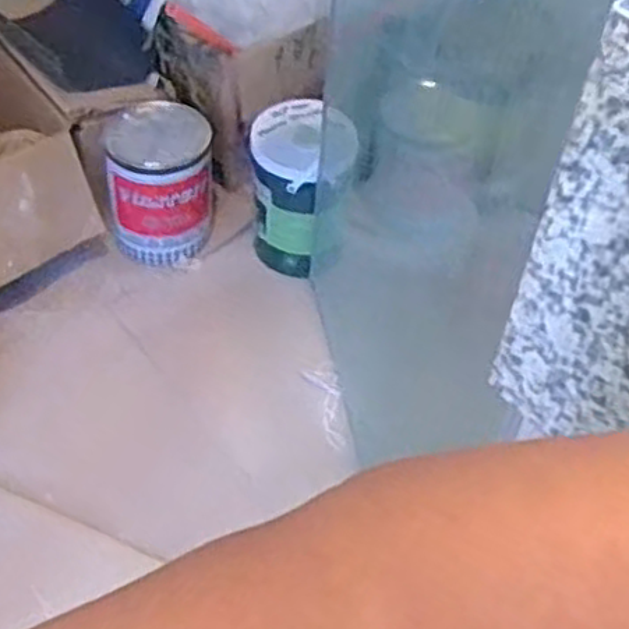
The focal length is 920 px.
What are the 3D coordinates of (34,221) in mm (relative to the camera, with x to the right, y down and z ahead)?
(-410, -136, 1313)

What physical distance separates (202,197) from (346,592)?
4.059ft

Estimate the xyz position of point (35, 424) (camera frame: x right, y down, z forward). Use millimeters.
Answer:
(-393, 155, 1279)

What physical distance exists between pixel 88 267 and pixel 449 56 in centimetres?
62.5

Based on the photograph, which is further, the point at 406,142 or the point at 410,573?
the point at 406,142

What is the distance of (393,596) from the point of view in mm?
196

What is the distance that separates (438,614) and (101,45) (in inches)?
51.84

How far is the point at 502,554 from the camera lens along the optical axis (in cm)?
19.5

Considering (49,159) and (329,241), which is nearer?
(49,159)

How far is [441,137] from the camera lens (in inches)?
55.15

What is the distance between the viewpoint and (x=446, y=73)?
1.361 m

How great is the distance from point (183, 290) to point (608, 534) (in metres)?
1.245

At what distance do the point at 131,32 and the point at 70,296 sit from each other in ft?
1.411

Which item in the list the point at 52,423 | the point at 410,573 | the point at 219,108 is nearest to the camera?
the point at 410,573

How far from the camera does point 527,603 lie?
0.621 ft

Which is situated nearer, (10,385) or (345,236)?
(10,385)

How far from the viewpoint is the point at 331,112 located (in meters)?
1.269

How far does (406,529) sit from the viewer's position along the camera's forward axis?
20.5 cm

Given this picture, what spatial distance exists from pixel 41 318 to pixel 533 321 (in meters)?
1.044

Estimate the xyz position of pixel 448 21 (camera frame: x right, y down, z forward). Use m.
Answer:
(0.193, -0.423, 1.326)

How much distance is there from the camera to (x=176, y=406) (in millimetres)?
1344

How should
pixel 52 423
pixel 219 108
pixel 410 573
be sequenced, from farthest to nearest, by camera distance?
pixel 219 108, pixel 52 423, pixel 410 573

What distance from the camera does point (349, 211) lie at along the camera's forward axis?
1440mm
